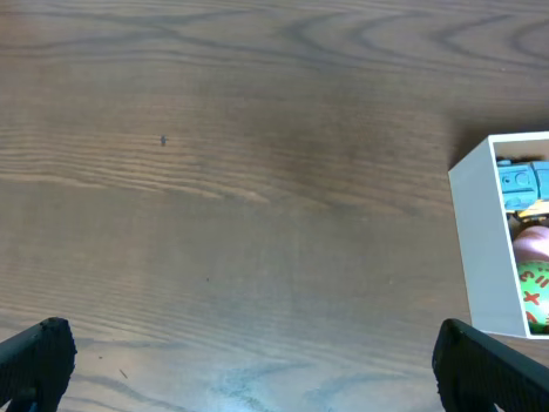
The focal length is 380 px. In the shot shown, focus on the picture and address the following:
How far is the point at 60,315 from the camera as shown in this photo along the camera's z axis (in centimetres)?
45.6

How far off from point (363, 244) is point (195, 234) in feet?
0.672

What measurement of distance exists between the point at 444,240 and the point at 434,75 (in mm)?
218

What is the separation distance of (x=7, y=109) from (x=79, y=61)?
5.05 inches

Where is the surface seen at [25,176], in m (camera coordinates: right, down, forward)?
(-0.349, -0.041, 0.506)

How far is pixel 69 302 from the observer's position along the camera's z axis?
0.459 meters

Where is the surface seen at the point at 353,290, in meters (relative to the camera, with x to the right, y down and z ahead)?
(0.091, 0.098, 0.449)

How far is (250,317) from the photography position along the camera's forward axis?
1.463 feet

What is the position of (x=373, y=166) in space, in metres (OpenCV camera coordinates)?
(0.123, -0.050, 0.486)

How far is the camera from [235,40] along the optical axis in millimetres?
542

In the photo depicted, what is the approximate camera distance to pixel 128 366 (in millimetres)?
437

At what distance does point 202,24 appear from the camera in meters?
0.553

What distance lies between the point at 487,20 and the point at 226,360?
554 millimetres

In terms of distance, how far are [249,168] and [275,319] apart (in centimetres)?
19.0

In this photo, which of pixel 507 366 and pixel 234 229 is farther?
pixel 234 229

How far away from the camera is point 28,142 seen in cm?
51.9

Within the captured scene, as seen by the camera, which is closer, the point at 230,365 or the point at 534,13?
the point at 230,365

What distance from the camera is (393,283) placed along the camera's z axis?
449 millimetres

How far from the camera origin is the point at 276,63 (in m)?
0.529

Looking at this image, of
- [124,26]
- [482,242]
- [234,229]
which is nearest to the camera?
[482,242]

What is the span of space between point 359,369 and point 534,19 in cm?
50.5

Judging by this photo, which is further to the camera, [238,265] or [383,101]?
[383,101]

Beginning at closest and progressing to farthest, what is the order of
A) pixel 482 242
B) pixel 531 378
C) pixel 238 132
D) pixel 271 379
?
1. pixel 531 378
2. pixel 482 242
3. pixel 271 379
4. pixel 238 132
